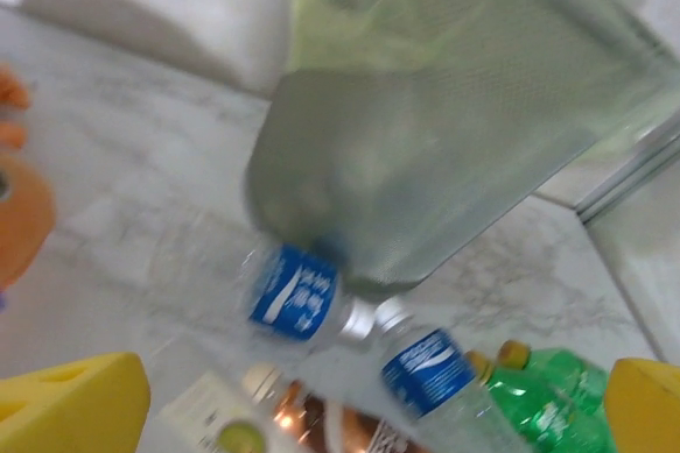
Operator: Which way should I push the orange plush toy at (27, 198) to get it farther from the Pocari Sweat bottle at (462, 426): left or right, from the camera's view?
A: left
B: right
Robot: A
Operator: If the orange plush toy at (27, 198) were exchanged with the Pocari Sweat bottle at (462, 426), would the orange plush toy at (27, 198) have to travel leftward in the camera's view?
A: no
B: yes
Robot: A
Operator: With a gradient filter shading the lower part of the frame, which of the Pocari Sweat bottle at (462, 426) or the orange plush toy at (27, 198) receives heavier shading?
A: the orange plush toy
B: the Pocari Sweat bottle
Robot: B
